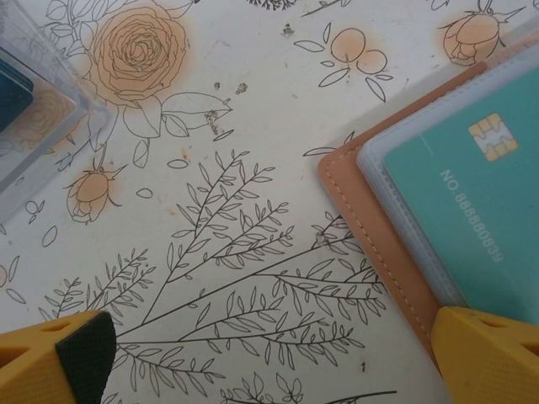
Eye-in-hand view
Q: To move the teal credit card at 465,176 closer to the middle of the picture, which way would it have to go, left or right?
A: Left.
Q: Looking at this photo's reflection in a mirror, which side of the picture is the teal credit card at 465,176 on, right or left?
A: Left.
